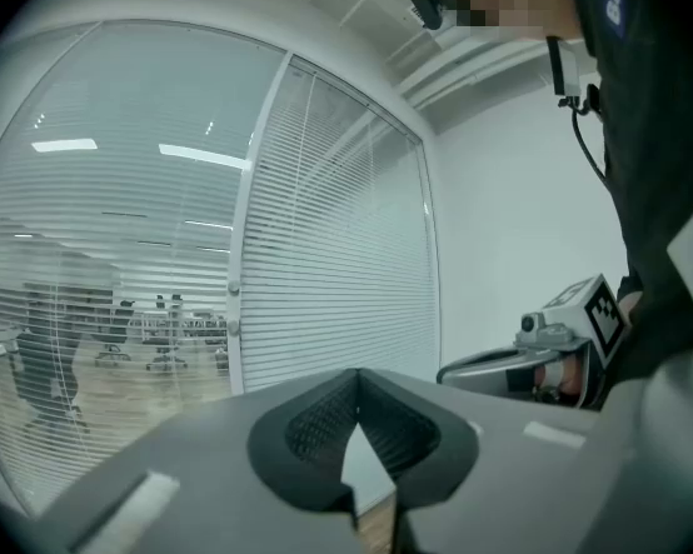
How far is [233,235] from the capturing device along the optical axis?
0.424 m

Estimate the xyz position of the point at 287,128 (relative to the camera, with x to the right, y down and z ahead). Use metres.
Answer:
(-0.217, -0.525, 0.559)

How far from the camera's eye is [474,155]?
913 mm

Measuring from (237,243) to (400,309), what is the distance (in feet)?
2.211

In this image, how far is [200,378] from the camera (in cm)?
33.8

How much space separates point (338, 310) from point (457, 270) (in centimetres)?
72.8

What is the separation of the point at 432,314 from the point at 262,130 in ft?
3.558

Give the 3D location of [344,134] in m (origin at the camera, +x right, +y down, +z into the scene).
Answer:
(-0.016, -0.623, 0.714)

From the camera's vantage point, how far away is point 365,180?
0.760 metres

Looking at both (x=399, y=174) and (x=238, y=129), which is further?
(x=399, y=174)

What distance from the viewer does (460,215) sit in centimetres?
95.9

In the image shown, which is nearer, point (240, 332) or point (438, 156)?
point (240, 332)

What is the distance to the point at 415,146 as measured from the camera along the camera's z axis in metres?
1.056

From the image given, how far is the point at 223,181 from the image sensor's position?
1.350 feet

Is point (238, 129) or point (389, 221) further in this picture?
point (389, 221)

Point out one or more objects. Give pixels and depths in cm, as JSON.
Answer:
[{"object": "post", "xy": [238, 251], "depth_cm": 42.8}]

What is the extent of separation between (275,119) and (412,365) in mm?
1152

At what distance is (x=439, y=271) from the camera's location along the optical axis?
973 millimetres
